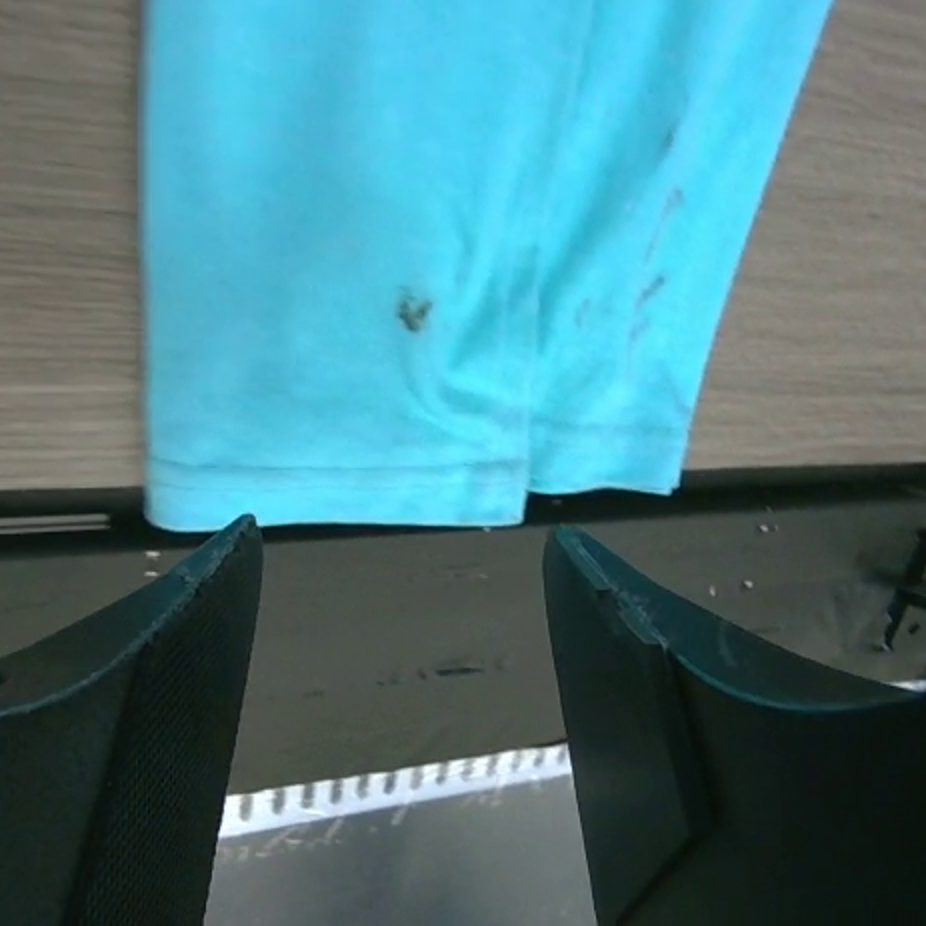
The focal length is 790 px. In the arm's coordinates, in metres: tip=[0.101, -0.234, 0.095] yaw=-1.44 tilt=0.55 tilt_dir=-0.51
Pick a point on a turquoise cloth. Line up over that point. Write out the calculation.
Turquoise cloth: at (449, 197)
Spot straight below the gripper: (310, 399)
Offset right in the picture ≈ 0.042 m
Offset up in the picture ≈ 0.052 m
Picture right, in the arm's axes = (cos(yaw), sin(yaw)) = (cos(-1.44), sin(-1.44)) = (0.130, -0.991)
Picture up, in the arm's axes = (-sin(yaw), cos(yaw)) = (0.991, 0.130)
Move = offset right × picture right + offset up × picture up = 0.042 × (0.130, -0.991) + 0.052 × (0.991, 0.130) = (0.057, -0.035) m
Target = tip + move = (0.101, -0.234) + (0.057, -0.035) = (0.158, -0.269) m
Length of the move = √(0.057² + (-0.035)²) = 0.067 m
Lined up already (within 0.02 m)? 0.067 ≥ 0.02, so no
